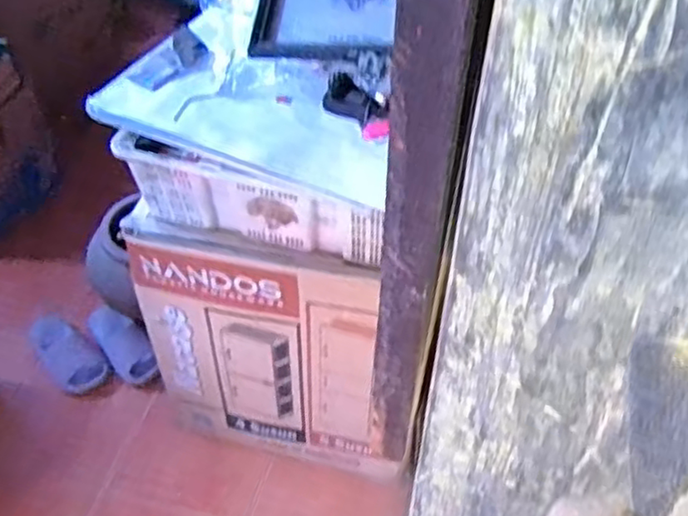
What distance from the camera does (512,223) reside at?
201mm

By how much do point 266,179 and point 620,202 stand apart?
73.2 cm

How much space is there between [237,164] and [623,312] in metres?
0.74

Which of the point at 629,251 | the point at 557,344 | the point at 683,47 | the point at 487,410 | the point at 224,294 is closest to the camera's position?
the point at 683,47

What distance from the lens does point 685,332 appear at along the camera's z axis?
21.5 cm

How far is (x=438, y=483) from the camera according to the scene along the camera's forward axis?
1.049 ft

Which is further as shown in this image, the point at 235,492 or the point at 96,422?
the point at 96,422

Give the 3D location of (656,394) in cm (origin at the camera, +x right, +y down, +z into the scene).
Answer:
(10.4, 4.5, 21.9)

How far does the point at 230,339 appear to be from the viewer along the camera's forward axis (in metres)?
1.12

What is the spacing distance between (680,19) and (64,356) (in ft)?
5.15

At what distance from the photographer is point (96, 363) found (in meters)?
1.52

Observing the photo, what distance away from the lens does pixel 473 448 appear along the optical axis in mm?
291

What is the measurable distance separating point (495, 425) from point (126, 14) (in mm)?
2622

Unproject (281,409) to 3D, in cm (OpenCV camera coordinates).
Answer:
(-11.6, 28.1, 122.6)

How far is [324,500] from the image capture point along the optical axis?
129.5 centimetres

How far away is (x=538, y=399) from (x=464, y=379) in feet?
0.10

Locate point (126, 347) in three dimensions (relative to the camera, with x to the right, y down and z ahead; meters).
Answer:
(-0.491, 0.202, 1.491)

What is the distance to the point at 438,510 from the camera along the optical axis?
339 millimetres

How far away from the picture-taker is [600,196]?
187 mm

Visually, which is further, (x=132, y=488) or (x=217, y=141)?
(x=132, y=488)

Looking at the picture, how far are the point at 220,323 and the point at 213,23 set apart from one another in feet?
1.66

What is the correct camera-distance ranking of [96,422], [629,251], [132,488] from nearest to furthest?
[629,251], [132,488], [96,422]

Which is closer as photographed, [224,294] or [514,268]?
[514,268]
